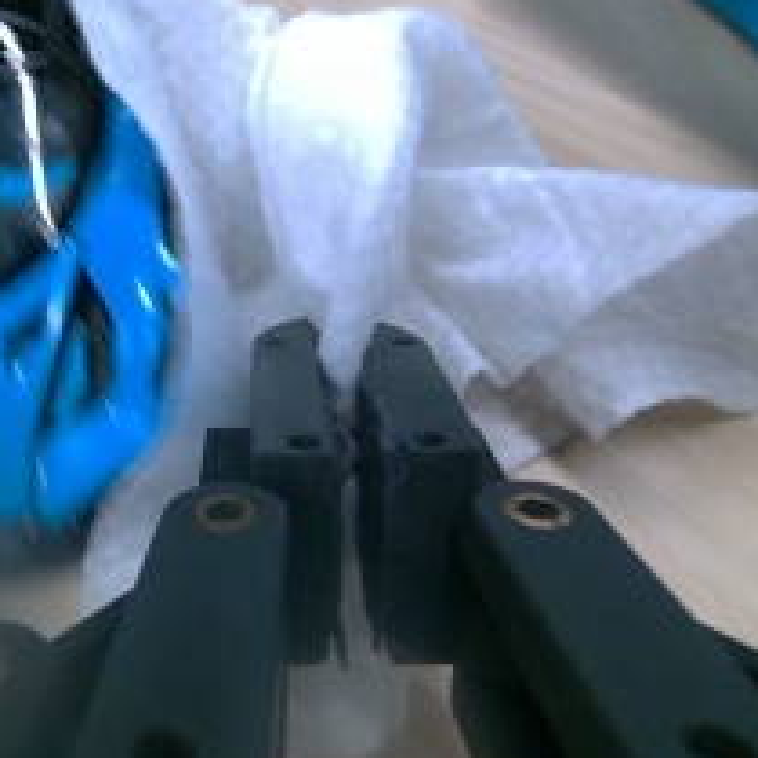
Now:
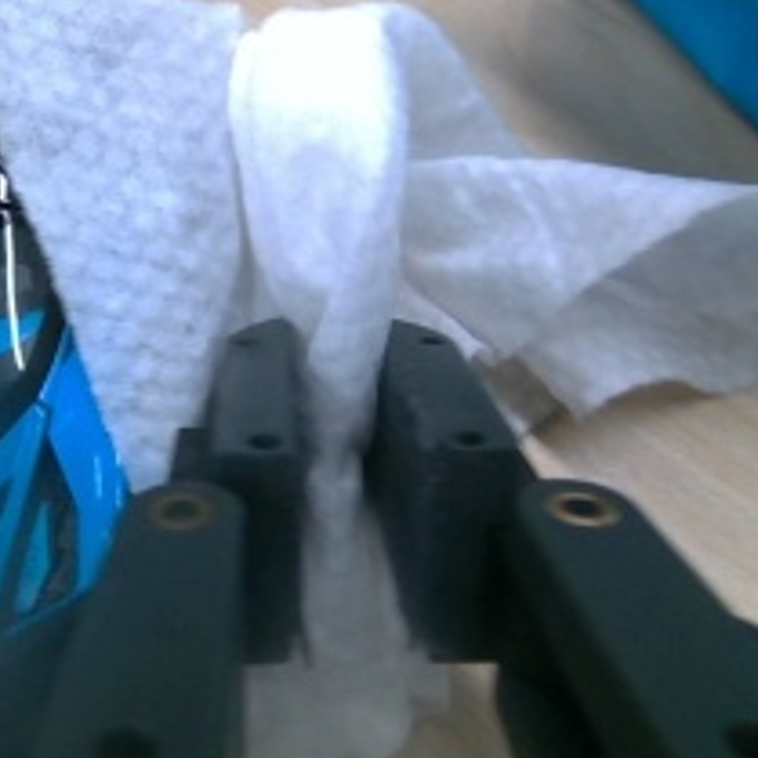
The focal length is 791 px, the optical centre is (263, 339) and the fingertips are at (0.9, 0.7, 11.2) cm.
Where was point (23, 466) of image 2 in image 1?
[60, 296]
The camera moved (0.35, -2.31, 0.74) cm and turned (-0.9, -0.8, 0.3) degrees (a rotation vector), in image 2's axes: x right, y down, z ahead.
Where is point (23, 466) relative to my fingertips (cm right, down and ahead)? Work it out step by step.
Same point in image 1: (60, 296)
Lens distortion: small
Corrected for the turn = (60, 296) rotated by (0.9, 0.8, -0.3) degrees = (71, 285)
Parallax in y = 285 - 466 = -181 px
Pixels from centre = 285 - 339 = -54 px
Depth = (focal length * move down - pixels from centre * move ahead) / parallax = (791 * (-2.31) - (-54) * 0.74) / (-181) = (-1827.21 - (-39.96)) / (-181) = -1787.25 / (-181) = 9.9 cm
Right of the camera = (x - centre x) * depth / focal length = (23 - 263) * 9.9 / 791 = -3.0 cm
Down from the camera = (y - centre y) * depth / focal length = (466 - 339) * 9.9 / 791 = 1.6 cm
Offset = (right, down, depth) - fingertips = (-3.0, 1.6, 9.9) - (0.9, 0.7, 11.2) = (-3.9, 0.9, -1.3) cm
Would closing now pinch that exact spot? maybe
